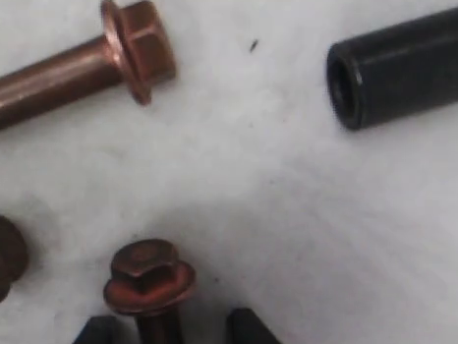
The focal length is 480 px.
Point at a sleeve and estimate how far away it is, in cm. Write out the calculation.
Location: (411, 65)
Opposite edges: (396, 24), (422, 111)
Span in the image = sqrt((422 - 396)^2 + (111 - 24)^2) = 91 px
Real span: about 1.7 cm
Distance from the camera = focal length * real span / span in the image = 480 * 1.7 / 91 = 9.0 cm
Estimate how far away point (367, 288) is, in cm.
10.6
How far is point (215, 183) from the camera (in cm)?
10.2
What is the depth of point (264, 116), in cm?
9.9
